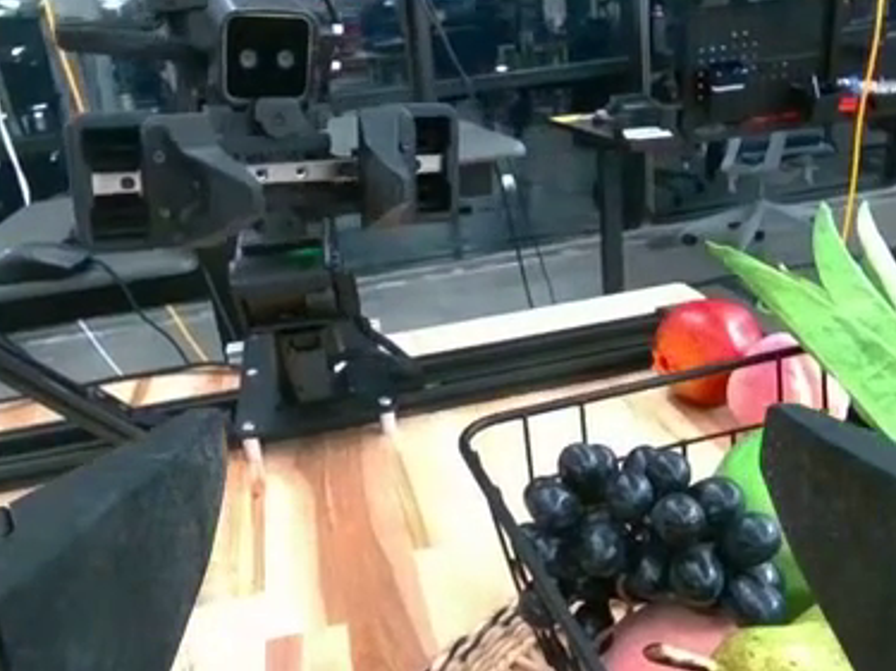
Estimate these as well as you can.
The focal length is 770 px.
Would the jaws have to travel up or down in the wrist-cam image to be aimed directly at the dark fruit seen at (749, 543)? Down
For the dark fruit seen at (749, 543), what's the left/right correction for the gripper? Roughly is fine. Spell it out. Twelve centimetres right
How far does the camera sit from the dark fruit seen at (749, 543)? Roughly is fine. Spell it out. Thirty-one centimetres
